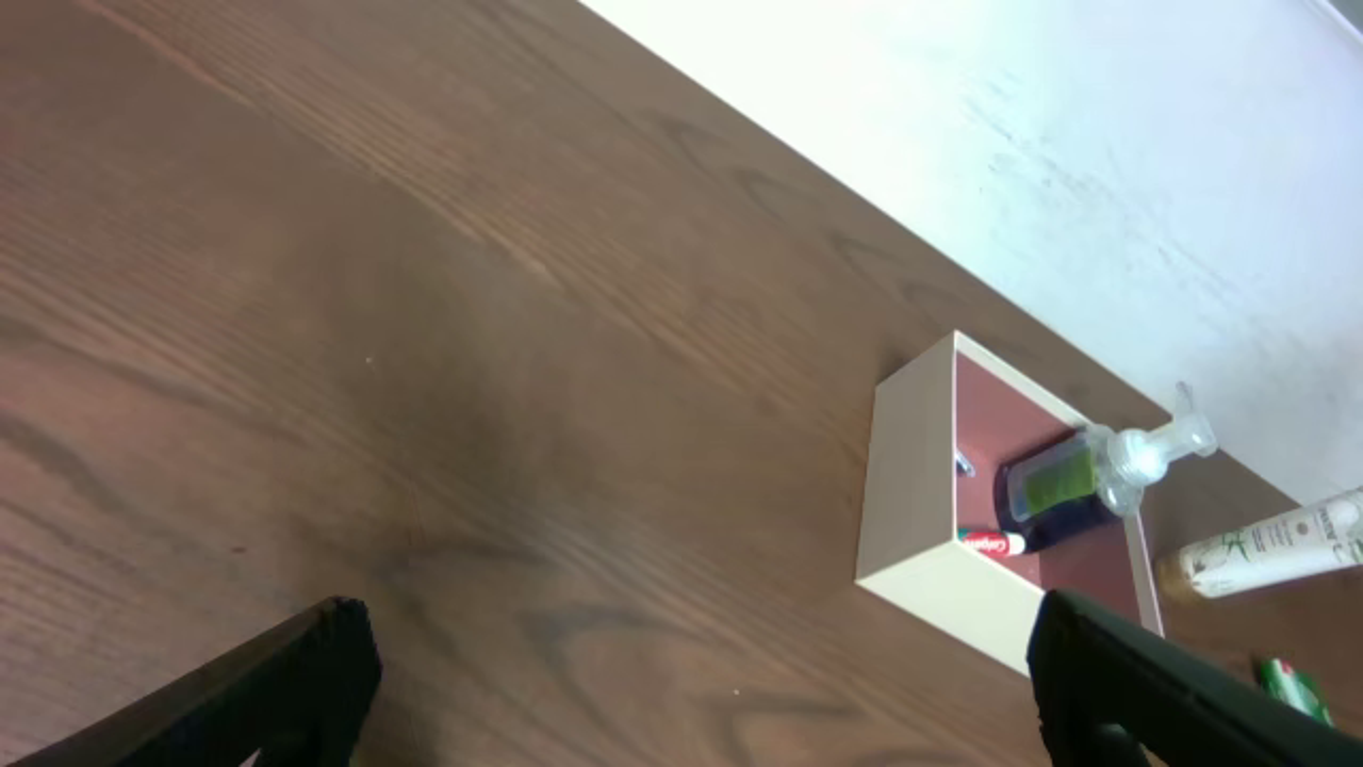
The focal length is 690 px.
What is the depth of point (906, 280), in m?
0.706
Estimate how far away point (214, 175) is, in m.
0.394
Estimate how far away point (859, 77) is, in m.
0.660
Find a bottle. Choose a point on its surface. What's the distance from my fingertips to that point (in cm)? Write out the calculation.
Where the fingertips would meet: at (679, 629), depth ≈ 9.5 cm
Bottle: at (1072, 486), depth ≈ 52.7 cm
Ahead = object depth − fingertip depth = 52.7 − 9.5 = 43.2 cm
Right of the fingertips ≈ 29.6 cm
Down from the fingertips ≈ 4.4 cm
Total distance = √(ahead² + right² + down²) = √(43.2² + 29.6² + 4.4²) = 52.6 cm
